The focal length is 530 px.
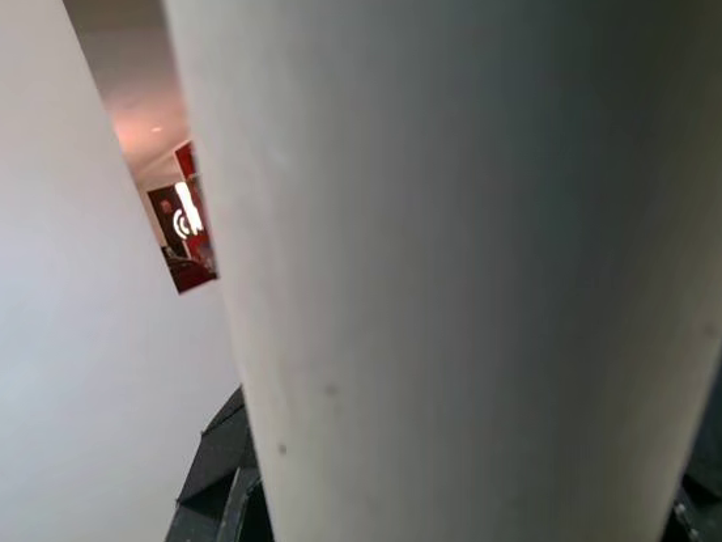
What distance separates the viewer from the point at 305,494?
68 mm

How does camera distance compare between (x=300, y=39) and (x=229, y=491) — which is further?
(x=229, y=491)

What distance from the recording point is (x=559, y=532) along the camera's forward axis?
65mm

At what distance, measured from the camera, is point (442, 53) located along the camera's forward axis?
0.04 meters

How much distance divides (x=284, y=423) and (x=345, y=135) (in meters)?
0.04

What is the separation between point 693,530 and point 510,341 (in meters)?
0.04

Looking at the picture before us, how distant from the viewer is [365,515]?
0.07 metres

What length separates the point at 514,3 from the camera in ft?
0.15

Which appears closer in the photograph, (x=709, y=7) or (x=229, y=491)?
(x=709, y=7)

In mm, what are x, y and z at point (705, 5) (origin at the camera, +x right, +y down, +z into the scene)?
(30, -23, 44)

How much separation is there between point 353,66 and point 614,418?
1.80 inches

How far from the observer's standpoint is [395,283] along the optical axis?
4.7cm

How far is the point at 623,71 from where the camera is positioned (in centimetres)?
4.6

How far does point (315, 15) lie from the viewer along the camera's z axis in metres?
0.04

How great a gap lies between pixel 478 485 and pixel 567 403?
0.047ft

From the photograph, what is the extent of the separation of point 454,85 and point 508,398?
0.106ft

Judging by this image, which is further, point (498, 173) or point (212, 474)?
point (212, 474)

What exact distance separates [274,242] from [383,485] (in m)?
0.03

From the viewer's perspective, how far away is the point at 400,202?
0.04 meters

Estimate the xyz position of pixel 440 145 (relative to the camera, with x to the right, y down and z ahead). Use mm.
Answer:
(7, -10, 44)

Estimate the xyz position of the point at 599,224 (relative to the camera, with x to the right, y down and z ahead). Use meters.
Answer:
(0.022, -0.004, 0.048)
